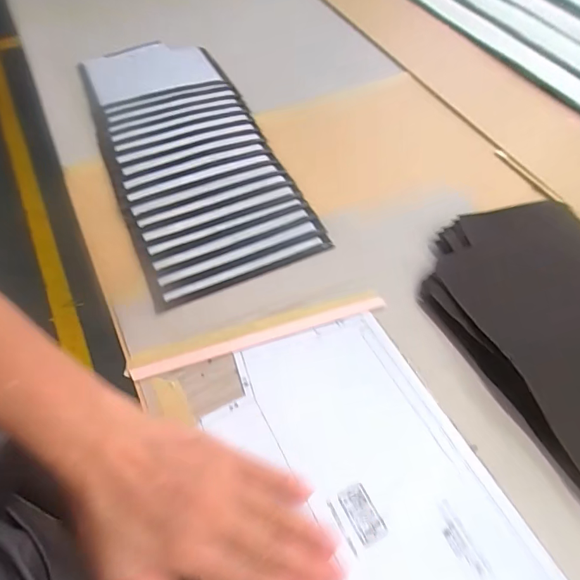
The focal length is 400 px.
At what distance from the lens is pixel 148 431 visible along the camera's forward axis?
0.837 ft

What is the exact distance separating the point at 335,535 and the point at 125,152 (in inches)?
16.21

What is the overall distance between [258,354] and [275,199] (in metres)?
0.170

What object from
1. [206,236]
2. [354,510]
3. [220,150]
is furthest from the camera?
[220,150]

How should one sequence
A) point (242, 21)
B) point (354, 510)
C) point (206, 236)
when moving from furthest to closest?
point (242, 21) → point (206, 236) → point (354, 510)

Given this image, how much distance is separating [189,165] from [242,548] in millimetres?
356

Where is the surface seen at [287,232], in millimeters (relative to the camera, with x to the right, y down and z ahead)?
(-3, -57, 395)

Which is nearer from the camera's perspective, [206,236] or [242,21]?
[206,236]

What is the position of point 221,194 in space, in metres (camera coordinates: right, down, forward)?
(-0.070, -0.098, 0.414)

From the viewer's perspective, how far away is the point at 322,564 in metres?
0.247

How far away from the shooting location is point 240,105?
49.7 centimetres

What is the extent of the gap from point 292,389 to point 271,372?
0.021 meters

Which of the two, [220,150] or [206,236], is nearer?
[206,236]

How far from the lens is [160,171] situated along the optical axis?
1.399 feet

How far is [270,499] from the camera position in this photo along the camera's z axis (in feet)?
0.855

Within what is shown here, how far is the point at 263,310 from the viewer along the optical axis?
352mm

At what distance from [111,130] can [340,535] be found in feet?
1.497

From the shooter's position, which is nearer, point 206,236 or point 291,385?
point 291,385

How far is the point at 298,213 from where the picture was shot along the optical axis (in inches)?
16.02

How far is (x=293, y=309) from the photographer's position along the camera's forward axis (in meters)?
0.353

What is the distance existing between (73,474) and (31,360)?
0.241 feet

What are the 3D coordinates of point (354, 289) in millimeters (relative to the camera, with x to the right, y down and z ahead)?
(58, -1, 364)

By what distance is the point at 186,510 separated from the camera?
23.8 cm
